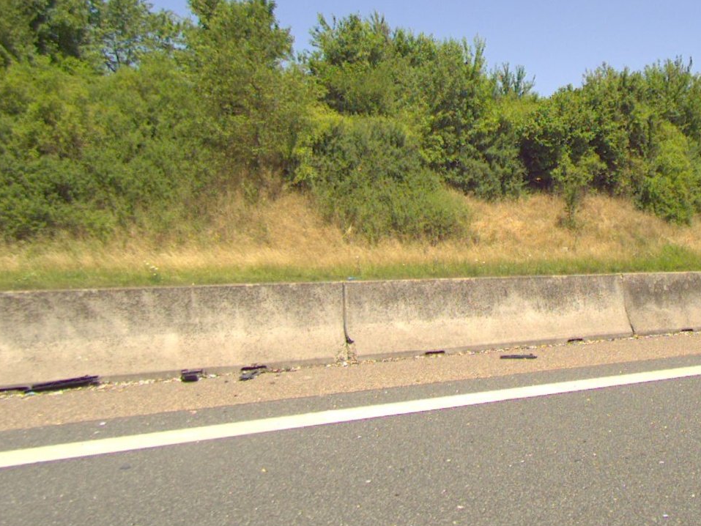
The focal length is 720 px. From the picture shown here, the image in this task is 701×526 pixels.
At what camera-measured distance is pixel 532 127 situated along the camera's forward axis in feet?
124

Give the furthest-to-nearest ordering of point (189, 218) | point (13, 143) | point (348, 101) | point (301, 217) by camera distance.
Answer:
point (348, 101) → point (301, 217) → point (189, 218) → point (13, 143)

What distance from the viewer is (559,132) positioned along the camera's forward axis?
38376 millimetres

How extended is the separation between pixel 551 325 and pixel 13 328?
5640mm

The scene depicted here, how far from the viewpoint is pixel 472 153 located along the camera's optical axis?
37.5 m

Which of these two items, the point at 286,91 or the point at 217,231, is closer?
the point at 217,231

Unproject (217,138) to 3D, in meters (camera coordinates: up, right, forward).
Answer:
(5.51, -5.95, 33.79)

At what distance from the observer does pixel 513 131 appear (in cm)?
3789

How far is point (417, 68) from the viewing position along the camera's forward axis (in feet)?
122

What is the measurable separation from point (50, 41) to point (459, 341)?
102ft

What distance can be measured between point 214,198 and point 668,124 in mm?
30334

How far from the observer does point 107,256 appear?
24544 mm

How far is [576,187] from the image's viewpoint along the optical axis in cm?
3949

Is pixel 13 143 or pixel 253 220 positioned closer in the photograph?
pixel 13 143

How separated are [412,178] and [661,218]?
54.4ft

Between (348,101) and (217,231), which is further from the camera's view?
(348,101)

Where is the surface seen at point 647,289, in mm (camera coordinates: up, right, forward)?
(-370, 4066, 9493)

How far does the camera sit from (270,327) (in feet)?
24.4

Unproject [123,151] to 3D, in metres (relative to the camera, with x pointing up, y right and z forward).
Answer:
(4.31, -8.89, 29.96)

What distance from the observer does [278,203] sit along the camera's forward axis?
31.4 m

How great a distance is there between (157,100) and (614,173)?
2561 cm

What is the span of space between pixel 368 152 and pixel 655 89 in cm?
2316

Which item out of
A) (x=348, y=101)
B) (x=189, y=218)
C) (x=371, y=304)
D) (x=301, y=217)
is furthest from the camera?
(x=348, y=101)
